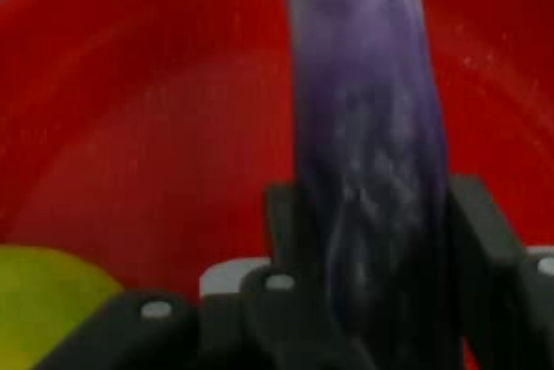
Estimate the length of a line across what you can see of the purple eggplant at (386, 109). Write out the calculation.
True size ~ 2.4 cm
Endpoints: (296, 116), (440, 106)
Size in pixels = sqrt((440 - 296)**2 + (116 - 106)**2) = 144 px
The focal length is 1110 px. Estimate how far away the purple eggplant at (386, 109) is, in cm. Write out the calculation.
Distance = focal length * true size / size in pixels = 1110 * 2.4 / 144 = 18.5 cm
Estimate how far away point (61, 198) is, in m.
0.324
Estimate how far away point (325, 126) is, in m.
0.189
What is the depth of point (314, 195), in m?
0.187
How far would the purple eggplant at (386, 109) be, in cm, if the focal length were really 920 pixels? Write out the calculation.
Distance = focal length * true size / size in pixels = 920 * 2.4 / 144 = 15.3 cm
